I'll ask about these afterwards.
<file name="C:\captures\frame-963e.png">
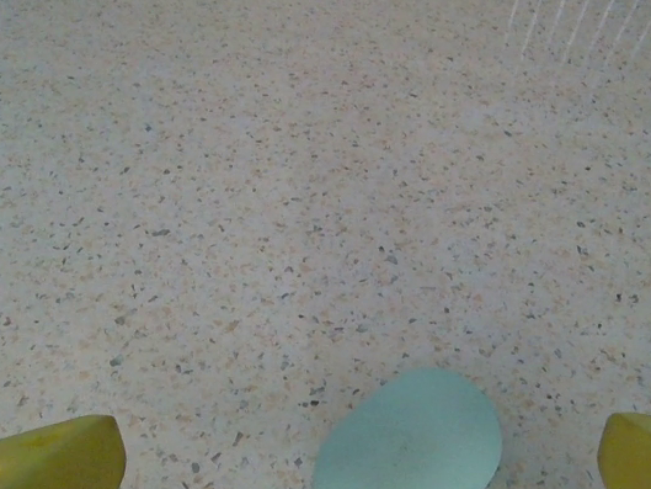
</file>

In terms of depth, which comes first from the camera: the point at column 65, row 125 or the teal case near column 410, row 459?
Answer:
teal case near column 410, row 459
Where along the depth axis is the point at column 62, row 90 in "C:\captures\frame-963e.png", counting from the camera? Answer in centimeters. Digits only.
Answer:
28.1
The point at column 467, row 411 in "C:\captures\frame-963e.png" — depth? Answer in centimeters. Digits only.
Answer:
13.9
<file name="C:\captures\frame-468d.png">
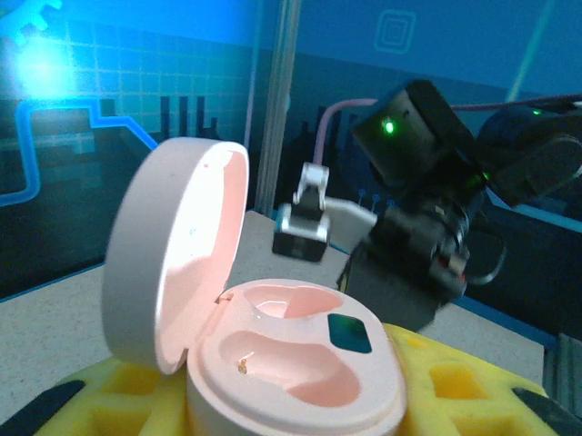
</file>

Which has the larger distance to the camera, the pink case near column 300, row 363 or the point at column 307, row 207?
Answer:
point at column 307, row 207
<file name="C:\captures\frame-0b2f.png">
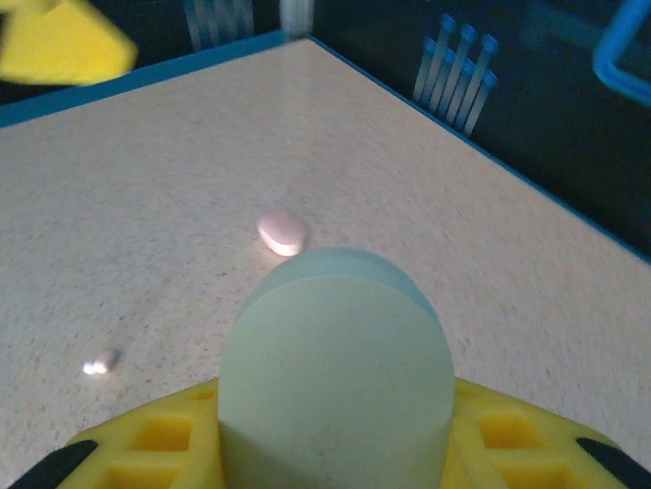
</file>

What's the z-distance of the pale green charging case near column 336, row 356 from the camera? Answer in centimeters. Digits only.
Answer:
6.9
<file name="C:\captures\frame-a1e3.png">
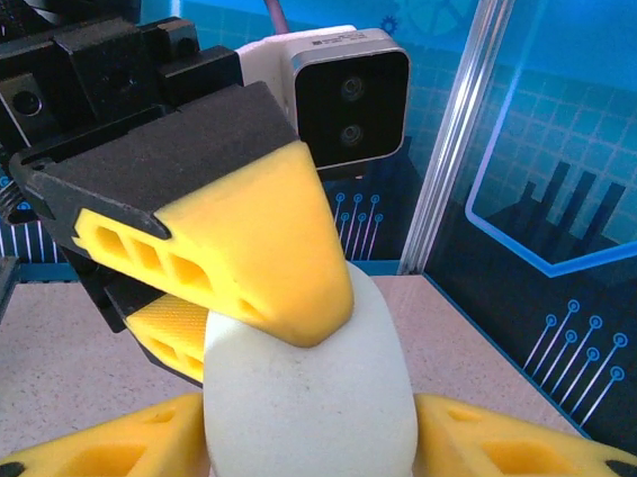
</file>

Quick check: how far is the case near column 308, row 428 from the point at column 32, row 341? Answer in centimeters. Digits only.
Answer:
58.0
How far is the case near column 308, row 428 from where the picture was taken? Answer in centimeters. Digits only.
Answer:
7.8
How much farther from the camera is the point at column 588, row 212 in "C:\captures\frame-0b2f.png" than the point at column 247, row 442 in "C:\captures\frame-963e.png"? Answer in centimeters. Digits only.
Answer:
37.0
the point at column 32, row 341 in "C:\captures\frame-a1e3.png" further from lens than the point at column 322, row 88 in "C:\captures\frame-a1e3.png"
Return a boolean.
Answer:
True
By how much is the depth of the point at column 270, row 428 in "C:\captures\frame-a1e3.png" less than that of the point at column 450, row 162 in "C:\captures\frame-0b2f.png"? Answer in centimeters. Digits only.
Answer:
48.5
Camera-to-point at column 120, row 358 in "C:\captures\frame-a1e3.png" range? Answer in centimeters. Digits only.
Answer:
53.2
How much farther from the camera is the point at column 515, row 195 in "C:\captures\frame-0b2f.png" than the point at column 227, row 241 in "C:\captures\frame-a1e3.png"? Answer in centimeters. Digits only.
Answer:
44.5
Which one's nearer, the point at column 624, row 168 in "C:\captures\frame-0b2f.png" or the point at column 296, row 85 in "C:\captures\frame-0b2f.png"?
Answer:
point at column 624, row 168 in "C:\captures\frame-0b2f.png"
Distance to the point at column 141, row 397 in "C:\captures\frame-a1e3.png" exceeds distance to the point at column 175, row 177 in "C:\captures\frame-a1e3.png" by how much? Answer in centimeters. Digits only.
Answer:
39.8
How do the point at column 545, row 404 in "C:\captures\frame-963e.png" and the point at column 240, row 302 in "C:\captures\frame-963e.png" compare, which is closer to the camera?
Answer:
point at column 545, row 404 in "C:\captures\frame-963e.png"
